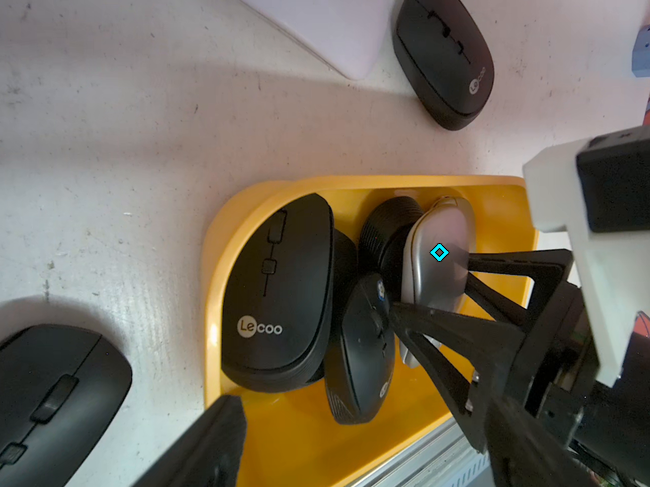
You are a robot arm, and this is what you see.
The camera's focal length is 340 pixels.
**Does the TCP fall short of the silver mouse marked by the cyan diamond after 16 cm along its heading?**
No.

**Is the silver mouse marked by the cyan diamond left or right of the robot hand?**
right

